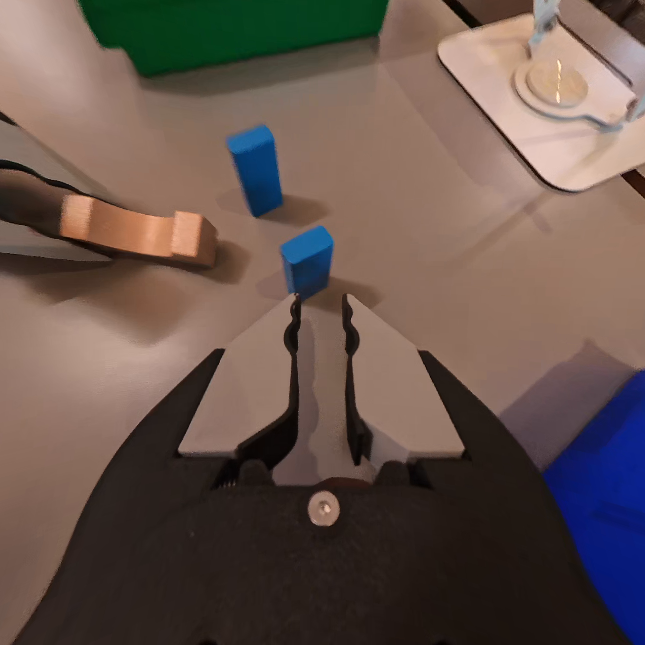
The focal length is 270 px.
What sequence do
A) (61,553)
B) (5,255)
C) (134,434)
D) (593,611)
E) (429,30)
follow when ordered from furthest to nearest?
(429,30) > (5,255) > (61,553) > (134,434) > (593,611)

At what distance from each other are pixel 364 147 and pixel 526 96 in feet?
0.596

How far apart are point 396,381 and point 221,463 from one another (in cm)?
5.2

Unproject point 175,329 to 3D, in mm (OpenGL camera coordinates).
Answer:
(-108, -5, -200)

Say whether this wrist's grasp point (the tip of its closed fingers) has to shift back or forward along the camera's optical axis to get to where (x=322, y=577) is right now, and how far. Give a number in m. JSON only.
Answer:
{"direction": "back", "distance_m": 0.111}

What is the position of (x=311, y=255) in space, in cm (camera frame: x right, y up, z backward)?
(-0.6, 3.8, -15.5)

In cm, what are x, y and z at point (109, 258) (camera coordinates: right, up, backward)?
(-16.1, 4.9, -20.4)

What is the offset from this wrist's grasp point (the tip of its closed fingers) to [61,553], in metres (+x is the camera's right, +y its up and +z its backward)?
(-0.151, -0.149, -0.005)

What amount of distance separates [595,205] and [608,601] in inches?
11.79

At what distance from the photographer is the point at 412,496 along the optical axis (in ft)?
0.168

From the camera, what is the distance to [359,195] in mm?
242

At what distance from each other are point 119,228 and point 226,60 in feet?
0.740

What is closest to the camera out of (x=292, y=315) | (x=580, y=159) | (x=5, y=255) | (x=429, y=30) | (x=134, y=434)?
(x=134, y=434)

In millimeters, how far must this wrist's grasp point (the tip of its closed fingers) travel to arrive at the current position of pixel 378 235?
109

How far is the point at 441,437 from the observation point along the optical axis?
0.217 feet

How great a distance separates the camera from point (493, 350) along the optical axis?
0.205m

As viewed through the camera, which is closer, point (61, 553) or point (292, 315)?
point (292, 315)

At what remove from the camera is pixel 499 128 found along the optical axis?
0.273m

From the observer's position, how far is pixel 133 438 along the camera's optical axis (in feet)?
0.215

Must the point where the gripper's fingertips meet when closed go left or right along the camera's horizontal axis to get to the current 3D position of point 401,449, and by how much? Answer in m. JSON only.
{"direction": "right", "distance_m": 0.019}

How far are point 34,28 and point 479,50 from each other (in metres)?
0.481

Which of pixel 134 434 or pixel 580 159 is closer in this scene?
pixel 134 434

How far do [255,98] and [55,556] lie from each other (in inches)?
15.28

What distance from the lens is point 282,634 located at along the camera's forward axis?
0.121 feet

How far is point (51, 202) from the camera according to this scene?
22.6cm

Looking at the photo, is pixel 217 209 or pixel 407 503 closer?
pixel 407 503

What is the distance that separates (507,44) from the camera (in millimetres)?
307
